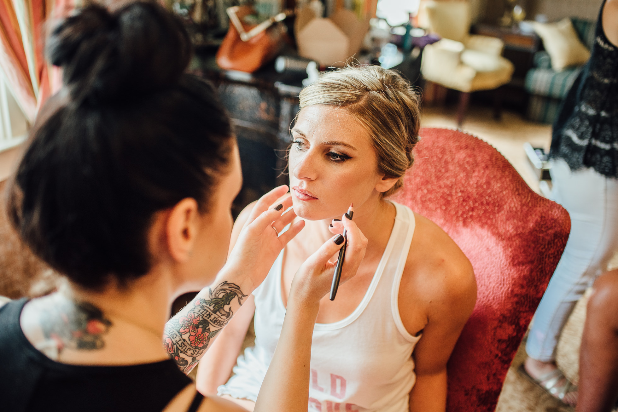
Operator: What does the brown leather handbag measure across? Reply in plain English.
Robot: The span of the brown leather handbag from edge to edge is 0.29 metres.
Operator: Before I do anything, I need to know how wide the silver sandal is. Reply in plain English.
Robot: In reality, the silver sandal is 0.07 metres wide.
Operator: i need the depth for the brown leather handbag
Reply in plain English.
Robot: The brown leather handbag is at a depth of 1.96 metres.
